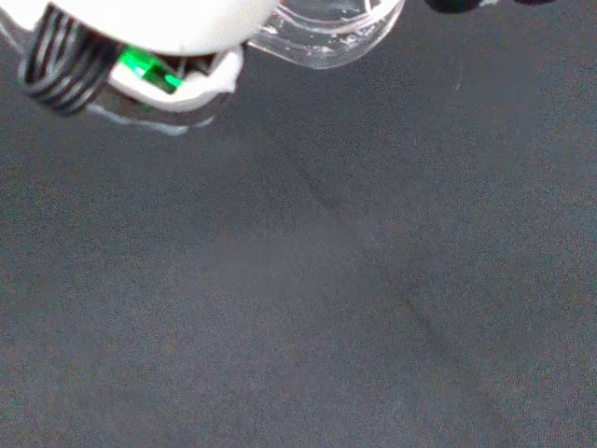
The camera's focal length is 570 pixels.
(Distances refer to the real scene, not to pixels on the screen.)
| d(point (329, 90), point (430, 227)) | 10.5 cm. |
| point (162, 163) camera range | 25.3 cm. |
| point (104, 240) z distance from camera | 22.0 cm. |
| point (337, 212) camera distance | 24.3 cm. |
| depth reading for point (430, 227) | 24.2 cm. |
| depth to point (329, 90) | 30.6 cm. |
